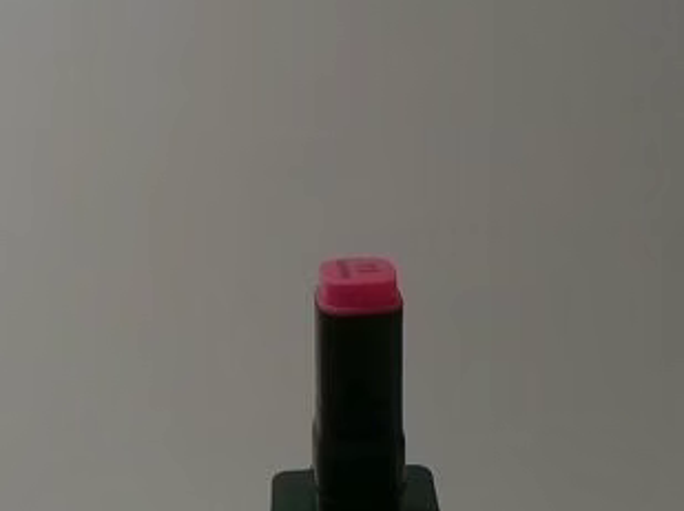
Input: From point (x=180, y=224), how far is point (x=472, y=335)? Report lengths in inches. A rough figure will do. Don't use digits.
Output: five inches
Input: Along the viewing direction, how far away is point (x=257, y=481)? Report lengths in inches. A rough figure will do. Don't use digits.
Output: sixteen inches
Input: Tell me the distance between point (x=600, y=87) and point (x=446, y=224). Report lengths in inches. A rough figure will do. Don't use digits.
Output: three inches
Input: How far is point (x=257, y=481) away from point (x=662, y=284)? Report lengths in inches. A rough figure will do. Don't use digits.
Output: eight inches
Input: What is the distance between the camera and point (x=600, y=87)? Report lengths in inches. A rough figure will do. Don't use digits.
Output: eleven inches
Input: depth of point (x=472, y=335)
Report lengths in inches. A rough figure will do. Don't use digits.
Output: thirteen inches
